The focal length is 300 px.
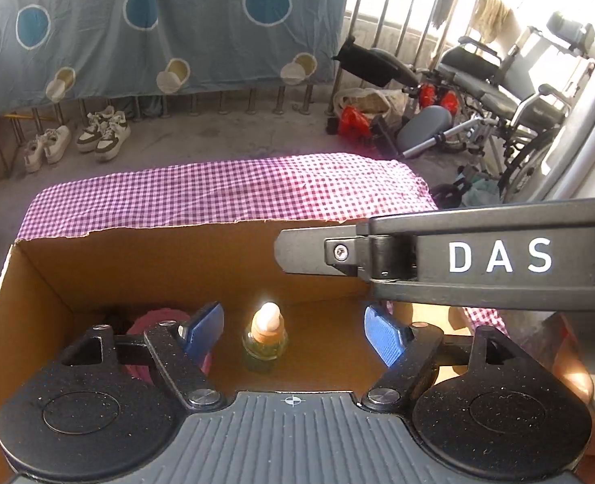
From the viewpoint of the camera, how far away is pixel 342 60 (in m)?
0.892

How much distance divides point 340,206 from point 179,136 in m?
1.079

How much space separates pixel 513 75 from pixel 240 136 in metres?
1.326

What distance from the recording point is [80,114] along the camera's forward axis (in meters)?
1.070

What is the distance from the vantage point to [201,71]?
112.3 cm

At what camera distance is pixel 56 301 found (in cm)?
18.5

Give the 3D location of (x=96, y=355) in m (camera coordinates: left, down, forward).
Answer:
(0.064, 0.037, 0.077)

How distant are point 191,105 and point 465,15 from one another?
5.080 feet

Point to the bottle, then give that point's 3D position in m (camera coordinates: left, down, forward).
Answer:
(265, 337), at (0.020, 0.061, 0.187)

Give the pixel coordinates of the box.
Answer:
(132,262)

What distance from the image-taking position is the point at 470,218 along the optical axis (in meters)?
0.066

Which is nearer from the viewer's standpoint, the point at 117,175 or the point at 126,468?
the point at 126,468

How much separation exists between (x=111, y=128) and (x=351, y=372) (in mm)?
1287

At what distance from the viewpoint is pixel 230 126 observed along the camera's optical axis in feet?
4.219

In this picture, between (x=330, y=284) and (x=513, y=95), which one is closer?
(x=330, y=284)

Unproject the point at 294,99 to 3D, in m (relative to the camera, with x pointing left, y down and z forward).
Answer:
(0.012, -0.719, 1.415)

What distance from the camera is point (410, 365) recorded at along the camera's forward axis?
0.073 metres

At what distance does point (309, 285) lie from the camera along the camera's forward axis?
0.259 m

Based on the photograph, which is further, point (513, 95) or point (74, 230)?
point (513, 95)
